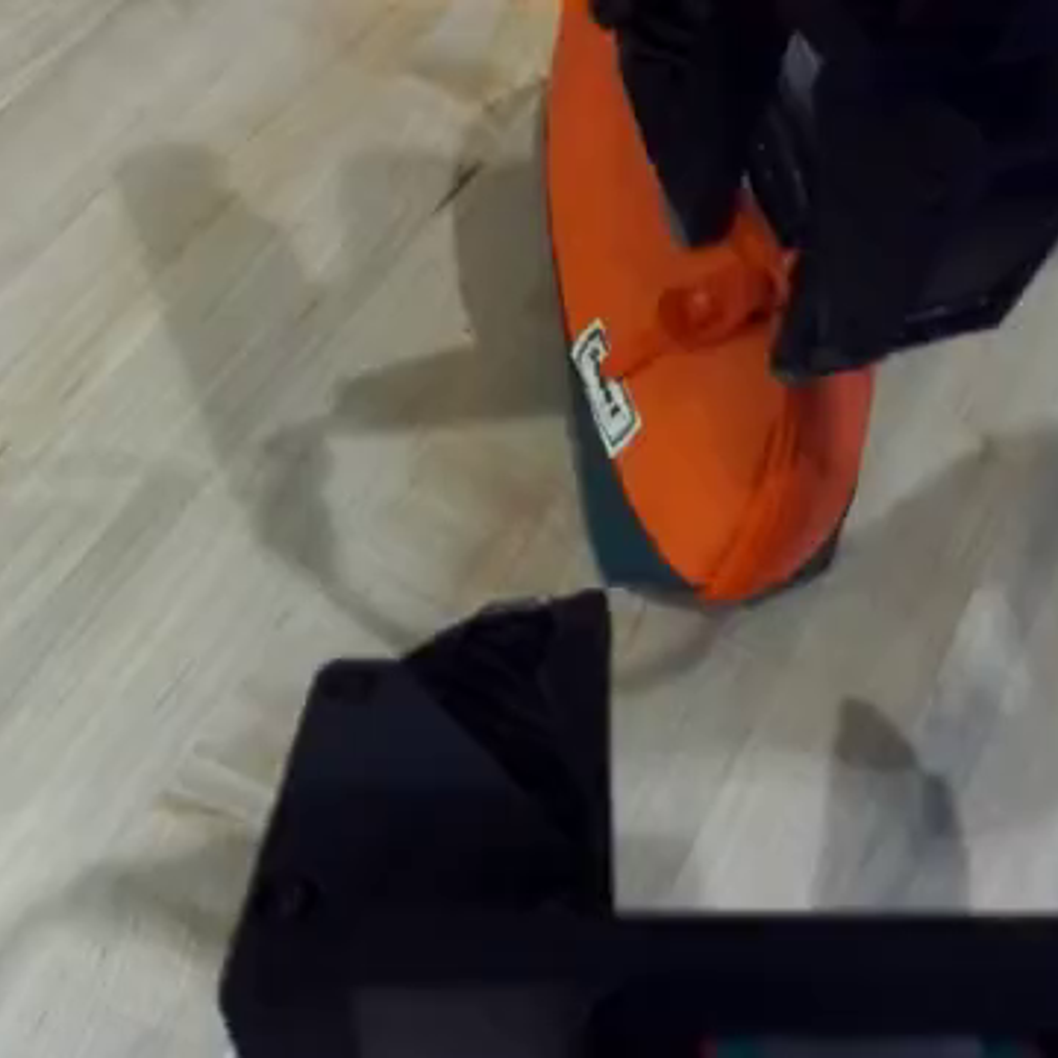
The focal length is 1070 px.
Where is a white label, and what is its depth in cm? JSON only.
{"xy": [612, 409], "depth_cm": 31.3}
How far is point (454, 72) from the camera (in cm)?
39.9
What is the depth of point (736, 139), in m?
0.24
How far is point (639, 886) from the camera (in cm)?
31.0
